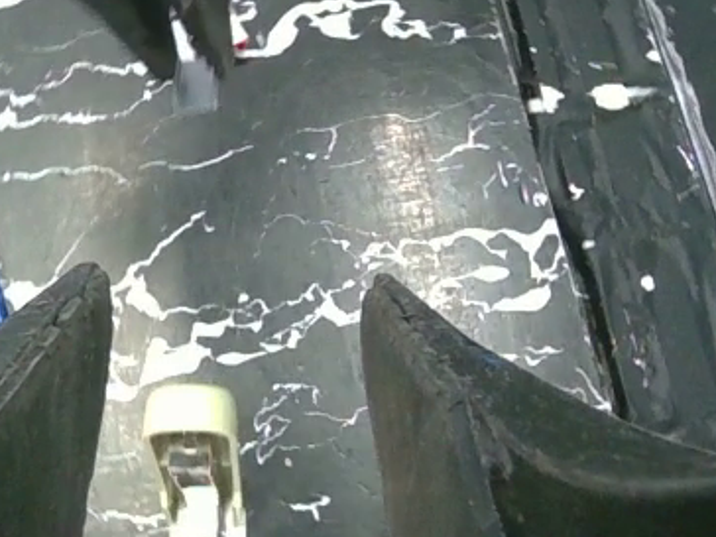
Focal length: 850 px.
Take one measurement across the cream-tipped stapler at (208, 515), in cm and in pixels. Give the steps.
Actual span ≈ 3.0 cm
Edges: (166, 519), (244, 512)
Apparent span = √((244 − 166)² + (519 − 512)²) = 78 px
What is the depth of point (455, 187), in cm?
39.1
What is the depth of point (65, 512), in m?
0.112
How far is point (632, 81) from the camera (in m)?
0.407
